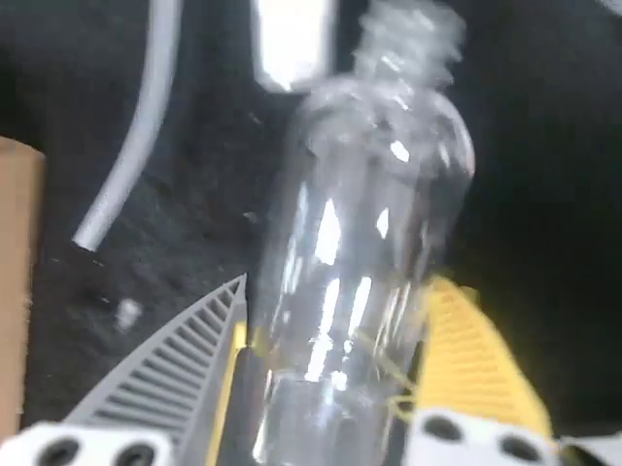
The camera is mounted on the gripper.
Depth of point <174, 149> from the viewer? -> 5.7in
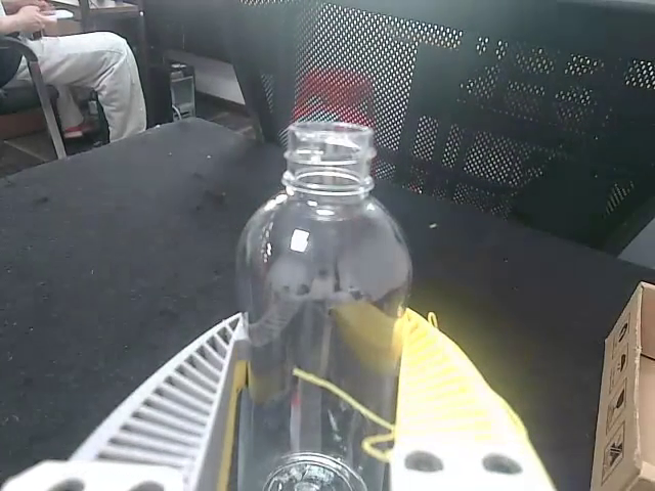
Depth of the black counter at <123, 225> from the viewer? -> 14.9in
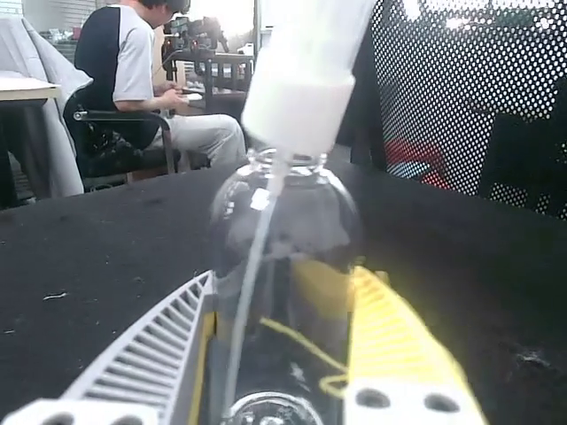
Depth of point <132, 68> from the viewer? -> 54.0in
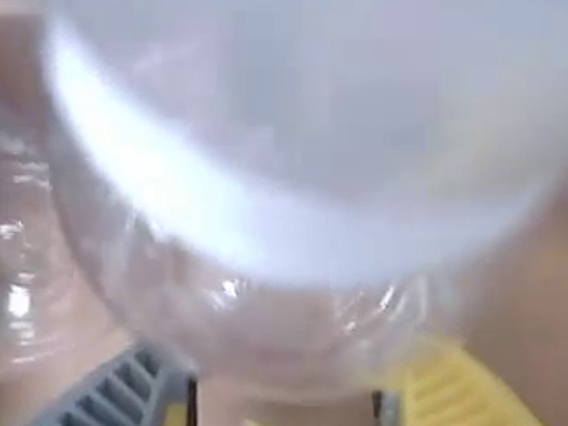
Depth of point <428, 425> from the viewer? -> 4.0in
